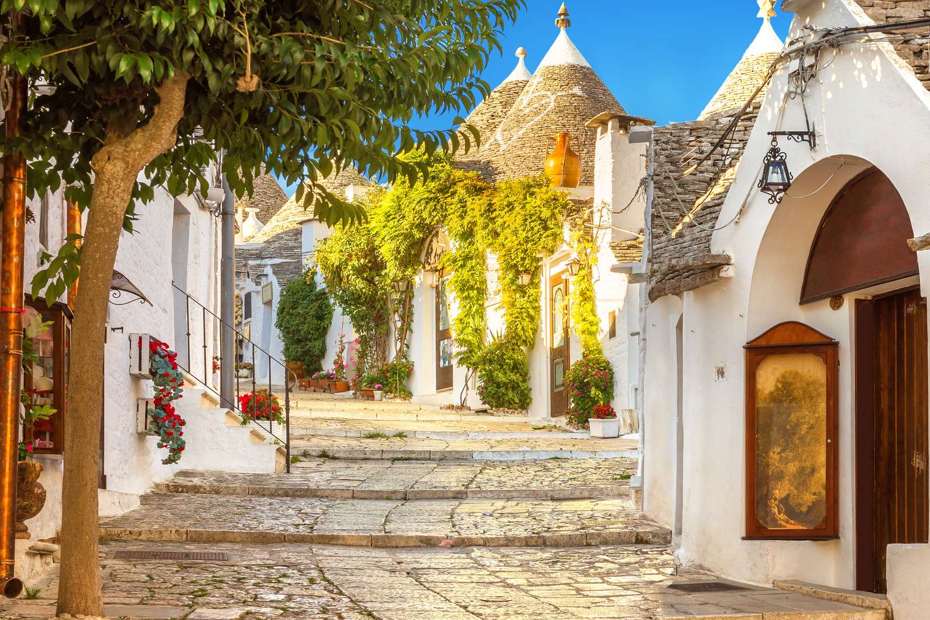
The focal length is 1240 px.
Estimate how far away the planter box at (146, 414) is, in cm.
1193.0
